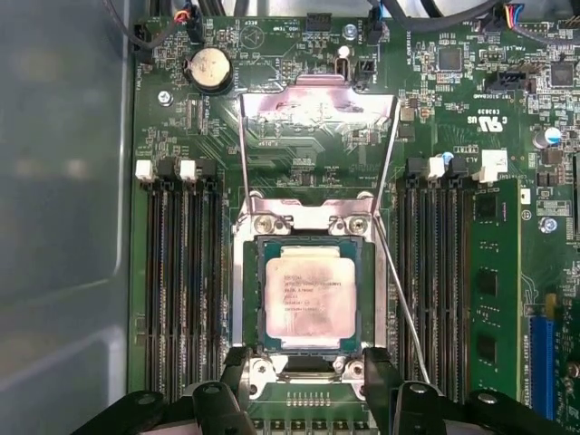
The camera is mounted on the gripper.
Depth to point (427, 302), please.
0.177 m
How far is point (273, 62) from where the picture was taken?
0.184 m
Which is nearer to us in this shot, point (47, 117) or point (323, 207)?
point (47, 117)
What's the distance from my viewpoint to point (487, 268)?
0.161 m
Work out how far point (146, 173) is from point (47, 117).
0.047 m
